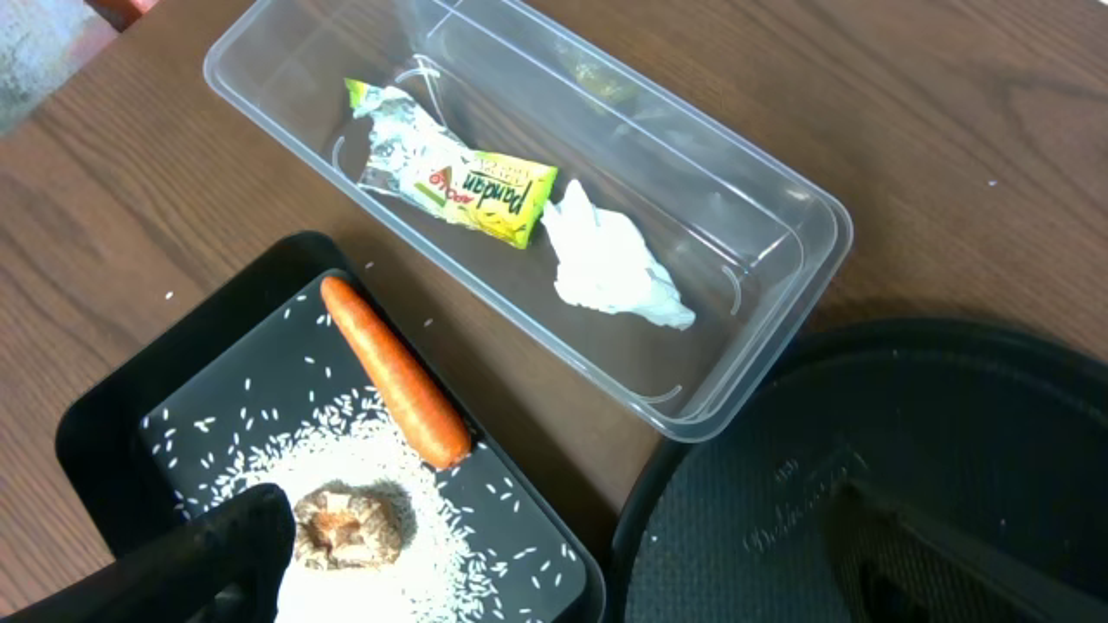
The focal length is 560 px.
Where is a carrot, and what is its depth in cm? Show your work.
Position in the image: (425, 416)
Opposite edges: (374, 383), (411, 355)
Apparent size = √((411 − 374)² + (383 − 355)²) = 46 px
Physical size ≈ 2.6 cm
Depth = focal length × physical size / apparent size = 560 × 2.6 / 46 = 31.7 cm
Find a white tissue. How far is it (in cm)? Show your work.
Position in the image: (613, 279)
Opposite edges: (565, 300), (645, 243)
Apparent size = √((645 − 565)² + (300 − 243)²) = 98 px
Physical size ≈ 5.7 cm
Depth = focal length × physical size / apparent size = 560 × 5.7 / 98 = 32.6 cm
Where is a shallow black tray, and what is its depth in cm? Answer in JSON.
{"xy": [125, 490], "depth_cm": 32.2}
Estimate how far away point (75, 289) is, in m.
0.37
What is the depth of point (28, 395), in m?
0.36
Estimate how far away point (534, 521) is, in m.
0.31
